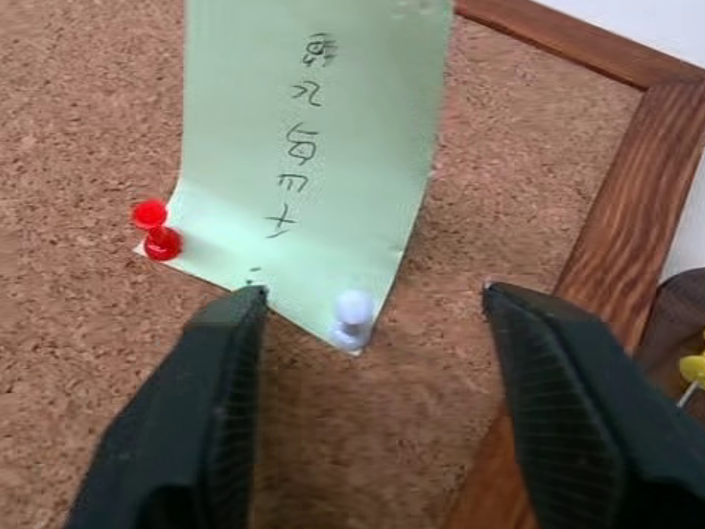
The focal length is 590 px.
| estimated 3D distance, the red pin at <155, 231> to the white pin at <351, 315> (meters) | 0.040 |
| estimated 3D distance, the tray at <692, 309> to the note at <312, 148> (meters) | 0.086 |
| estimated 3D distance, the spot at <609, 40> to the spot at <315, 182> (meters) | 0.110 |
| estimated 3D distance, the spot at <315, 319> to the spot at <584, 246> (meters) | 0.061 |
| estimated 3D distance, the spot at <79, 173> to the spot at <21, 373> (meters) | 0.046 |
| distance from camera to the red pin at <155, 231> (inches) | 4.2 |
